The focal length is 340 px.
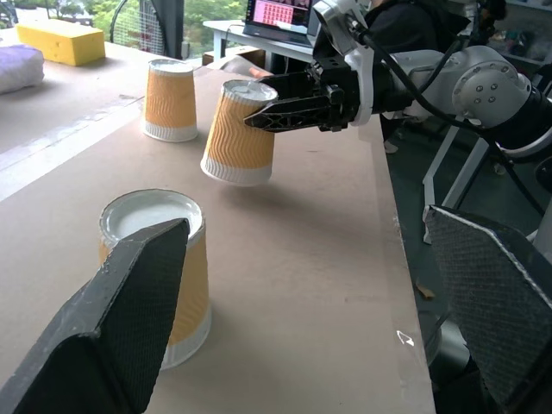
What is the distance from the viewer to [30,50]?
47.4 cm

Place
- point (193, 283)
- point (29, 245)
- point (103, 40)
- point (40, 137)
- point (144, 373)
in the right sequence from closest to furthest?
point (144, 373) → point (193, 283) → point (29, 245) → point (40, 137) → point (103, 40)

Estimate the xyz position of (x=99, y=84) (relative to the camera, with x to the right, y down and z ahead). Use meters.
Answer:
(-0.282, -0.200, 0.545)

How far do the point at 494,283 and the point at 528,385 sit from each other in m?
0.019

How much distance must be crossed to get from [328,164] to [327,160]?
0.011 metres

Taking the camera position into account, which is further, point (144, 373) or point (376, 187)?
point (376, 187)

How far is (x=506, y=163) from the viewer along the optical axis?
0.348m

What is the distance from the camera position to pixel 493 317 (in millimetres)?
69

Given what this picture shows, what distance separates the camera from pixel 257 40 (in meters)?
1.340

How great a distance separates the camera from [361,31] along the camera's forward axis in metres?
0.285

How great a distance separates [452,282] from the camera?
0.274 ft

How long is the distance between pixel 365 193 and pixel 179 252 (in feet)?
1.116

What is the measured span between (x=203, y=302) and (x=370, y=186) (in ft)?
0.926

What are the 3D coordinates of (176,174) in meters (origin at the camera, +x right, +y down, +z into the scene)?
(-0.106, -0.036, 0.367)

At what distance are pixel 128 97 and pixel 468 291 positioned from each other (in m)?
0.549

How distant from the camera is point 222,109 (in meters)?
0.320

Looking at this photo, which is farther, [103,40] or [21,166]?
[103,40]

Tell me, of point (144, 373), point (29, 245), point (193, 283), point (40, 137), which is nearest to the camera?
point (144, 373)

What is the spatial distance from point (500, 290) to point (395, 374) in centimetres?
18.1

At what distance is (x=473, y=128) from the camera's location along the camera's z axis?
339mm

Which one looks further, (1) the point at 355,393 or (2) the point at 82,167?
(2) the point at 82,167

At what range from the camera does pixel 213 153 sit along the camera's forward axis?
0.336 meters

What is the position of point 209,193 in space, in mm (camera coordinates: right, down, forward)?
(-67, -15, 348)
